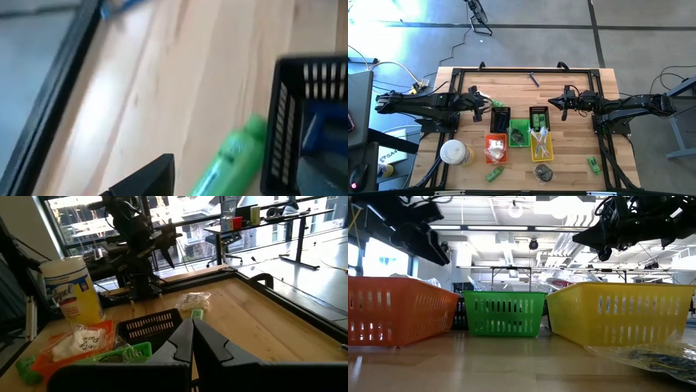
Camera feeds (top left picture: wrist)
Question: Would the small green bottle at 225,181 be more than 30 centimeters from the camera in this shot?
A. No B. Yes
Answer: A

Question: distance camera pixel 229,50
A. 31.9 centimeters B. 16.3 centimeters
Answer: A

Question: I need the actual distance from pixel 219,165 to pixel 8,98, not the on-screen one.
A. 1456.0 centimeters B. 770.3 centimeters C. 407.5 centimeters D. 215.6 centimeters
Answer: D

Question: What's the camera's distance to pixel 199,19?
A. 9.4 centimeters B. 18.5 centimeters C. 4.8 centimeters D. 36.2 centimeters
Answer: D

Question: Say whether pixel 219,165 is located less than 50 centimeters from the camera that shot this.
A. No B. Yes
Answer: B

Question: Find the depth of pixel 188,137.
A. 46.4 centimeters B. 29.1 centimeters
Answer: B

